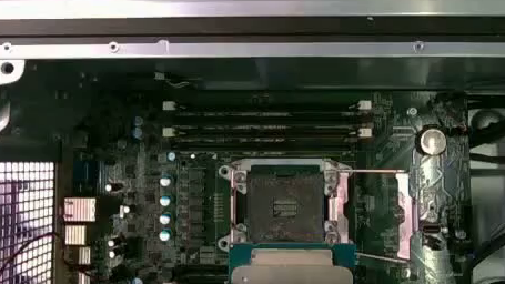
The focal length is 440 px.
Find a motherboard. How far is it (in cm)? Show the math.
Pixel: (188, 172)
Edges: (64, 217), (468, 213)
Size in pixels = √((468 − 64)² + (217 − 213)²) = 404 px
Real size ≈ 30.0 cm
Depth = focal length × real size / size in pixels = 440 × 30.0 / 404 = 32.7 cm
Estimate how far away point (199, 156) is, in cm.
34.4
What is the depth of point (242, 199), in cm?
33.9
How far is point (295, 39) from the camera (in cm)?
19.7
